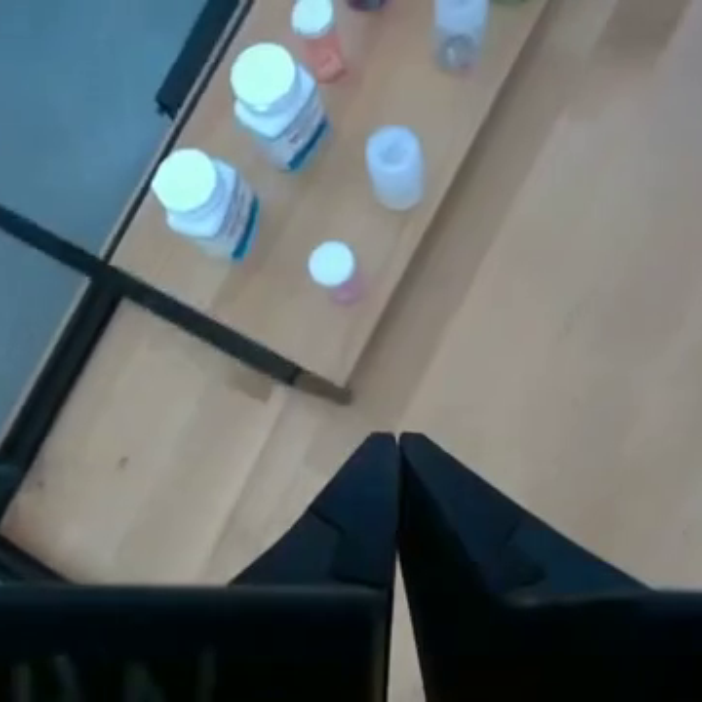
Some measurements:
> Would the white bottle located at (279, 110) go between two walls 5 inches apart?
yes
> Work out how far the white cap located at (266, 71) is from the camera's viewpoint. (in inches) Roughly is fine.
Around 15 inches.
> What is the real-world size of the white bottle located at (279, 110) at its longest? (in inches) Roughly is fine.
3 inches end to end.
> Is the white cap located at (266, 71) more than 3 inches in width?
no
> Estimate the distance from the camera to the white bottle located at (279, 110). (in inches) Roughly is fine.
15 inches or so.
